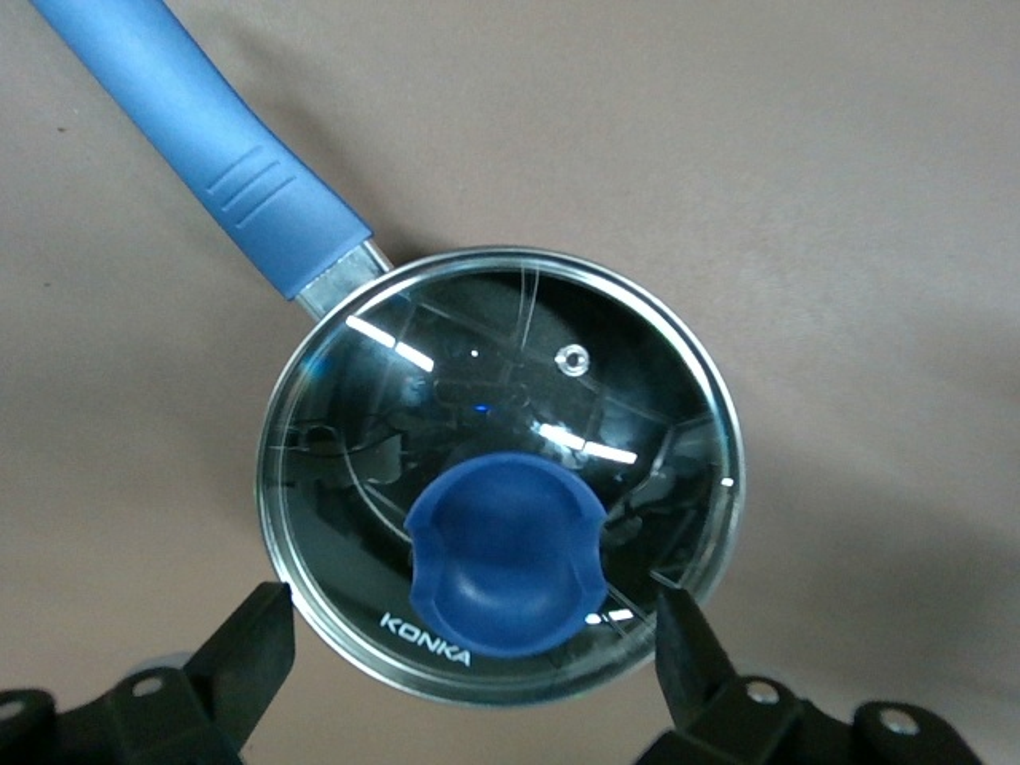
(1) If someone wrote a plus sign in front of their answer for the length of the blue knob minus the length of the lid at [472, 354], did they err?
[A] yes [B] no
Solution: A
(2) True or false: the blue knob is not smaller than the lid in real life?
[A] true [B] false
Solution: B
